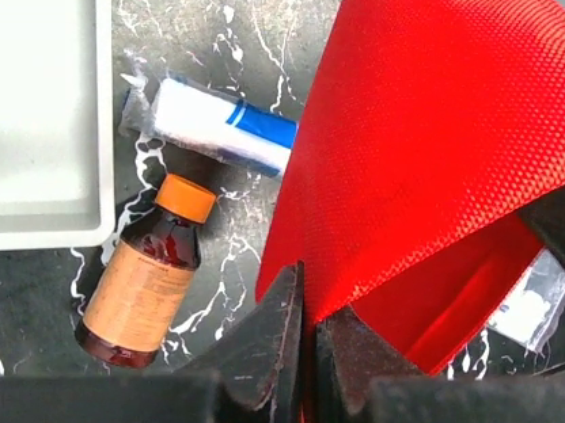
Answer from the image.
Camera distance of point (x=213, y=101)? Approximately 10.9 inches.
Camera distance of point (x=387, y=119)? Approximately 4.6 inches.
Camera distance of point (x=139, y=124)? Approximately 11.1 inches.
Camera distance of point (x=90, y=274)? Approximately 11.9 inches.
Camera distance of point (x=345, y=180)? Approximately 4.8 inches.
